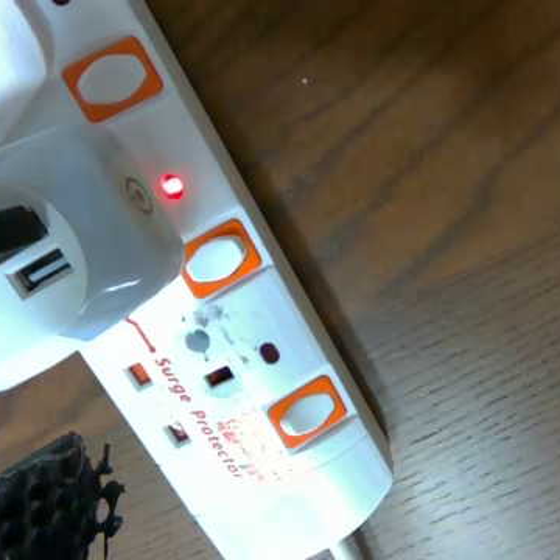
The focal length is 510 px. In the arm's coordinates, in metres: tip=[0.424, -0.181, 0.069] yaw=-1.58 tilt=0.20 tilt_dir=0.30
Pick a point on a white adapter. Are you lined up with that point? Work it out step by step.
White adapter: at (36, 296)
Going straight down, the gripper lands at: (340, 324)
Gap right in the image: about -0.065 m
Gap up in the image: about 0.025 m
Image right, in the arm's axes = (cos(yaw), sin(yaw)) = (cos(-1.58), sin(-1.58)) = (-0.009, -1.000)
Image up, in the arm's axes = (-sin(yaw), cos(yaw)) = (1.000, -0.009)
Move = gap right * image right + gap up * image up = -0.065 * (-0.009, -1.000) + 0.025 * (1.000, -0.009) = (0.026, 0.065) m
Target = tip + move = (0.424, -0.181) + (0.026, 0.065) = (0.450, -0.116) m
Length of the move = sqrt(0.026^2 + 0.065^2) = 0.070 m
Lined up (within 0.02 m)? 0.070 >= 0.02, so no
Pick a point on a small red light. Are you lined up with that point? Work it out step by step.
Small red light: at (170, 187)
Going straight down, the gripper lands at: (340, 324)
Gap right in the image: about -0.046 m
Gap up in the image: about 0.048 m
Image right, in the arm's axes = (cos(yaw), sin(yaw)) = (cos(-1.58), sin(-1.58)) = (-0.009, -1.000)
Image up, in the arm's axes = (-sin(yaw), cos(yaw)) = (1.000, -0.009)
Move = gap right * image right + gap up * image up = -0.046 * (-0.009, -1.000) + 0.048 * (1.000, -0.009) = (0.048, 0.046) m
Target = tip + move = (0.424, -0.181) + (0.048, 0.046) = (0.472, -0.135) m
Length of the move = sqrt(0.048^2 + 0.046^2) = 0.066 m
Lined up (within 0.02 m)? 0.066 >= 0.02, so no
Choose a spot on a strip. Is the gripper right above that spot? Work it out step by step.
Strip: at (254, 358)
Going straight down, the gripper lands at: (340, 324)
Gap right in the image: about -0.024 m
Gap up in the image: about -0.002 m
Image right, in the arm's axes = (cos(yaw), sin(yaw)) = (cos(-1.58), sin(-1.58)) = (-0.009, -1.000)
Image up, in the arm's axes = (-sin(yaw), cos(yaw)) = (1.000, -0.009)
Move = gap right * image right + gap up * image up = -0.024 * (-0.009, -1.000) + (-0.002) * (1.000, -0.009) = (-0.002, 0.024) m
Target = tip + move = (0.424, -0.181) + (-0.002, 0.024) = (0.422, -0.157) m
Length of the move = sqrt((-0.002)^2 + 0.024^2) = 0.024 m
Lined up (within 0.02 m)? 0.024 >= 0.02, so no
